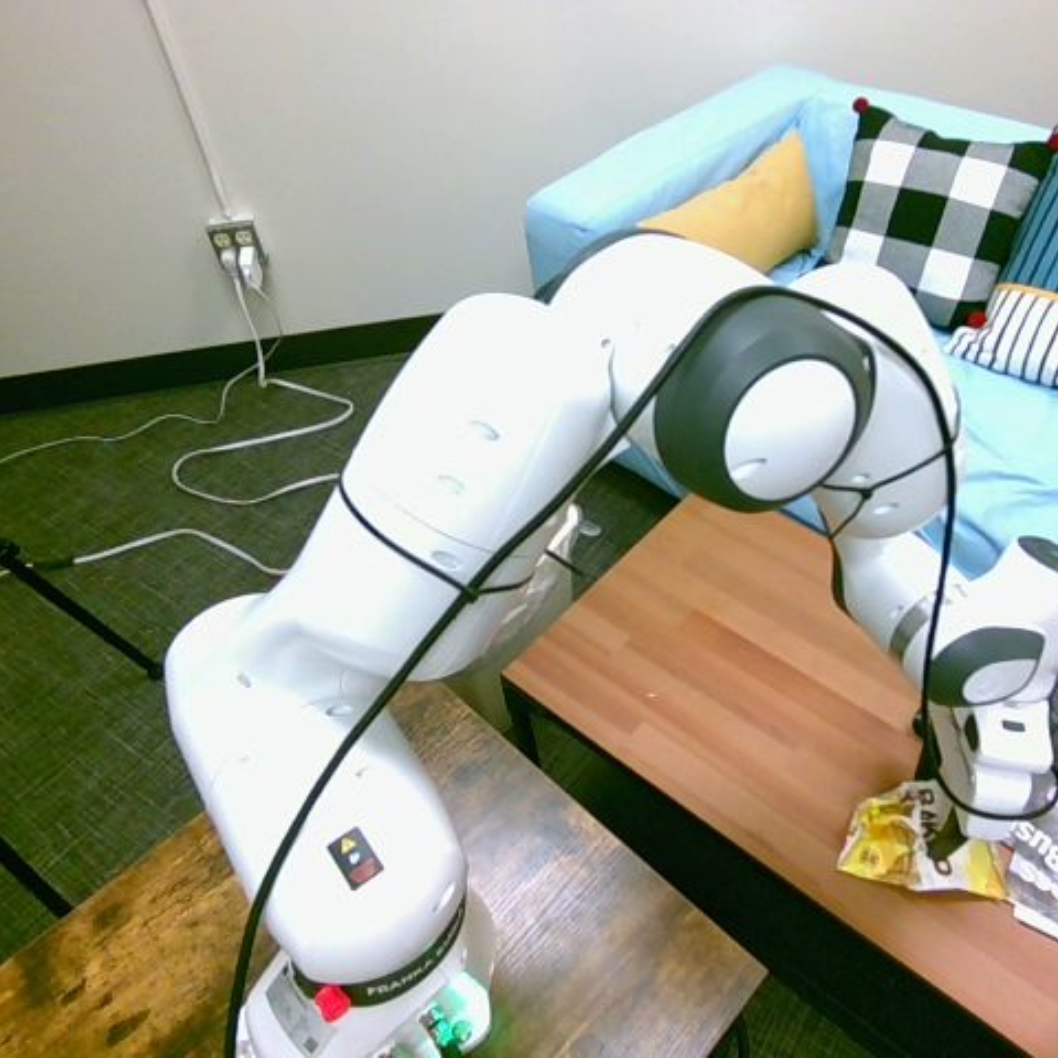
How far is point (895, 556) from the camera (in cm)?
73.7
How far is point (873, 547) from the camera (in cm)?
73.5
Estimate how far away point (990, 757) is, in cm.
72.8
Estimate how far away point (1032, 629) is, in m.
0.682
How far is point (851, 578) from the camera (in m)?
0.748
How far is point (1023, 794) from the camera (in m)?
0.734
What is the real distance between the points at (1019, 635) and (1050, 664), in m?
0.080
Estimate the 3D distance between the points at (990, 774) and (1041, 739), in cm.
5.2
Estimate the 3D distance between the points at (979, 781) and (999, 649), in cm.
14.4
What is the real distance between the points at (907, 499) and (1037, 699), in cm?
33.6
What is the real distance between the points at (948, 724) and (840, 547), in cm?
25.9
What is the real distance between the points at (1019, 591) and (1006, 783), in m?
0.174
